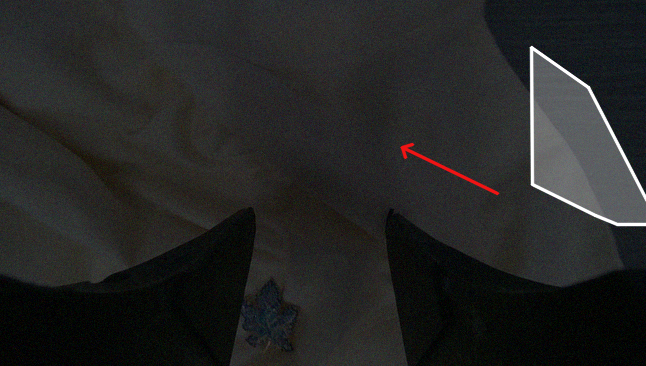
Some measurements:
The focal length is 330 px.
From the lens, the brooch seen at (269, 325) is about 20.0 cm away.
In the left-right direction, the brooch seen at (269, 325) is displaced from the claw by 3.1 cm left.
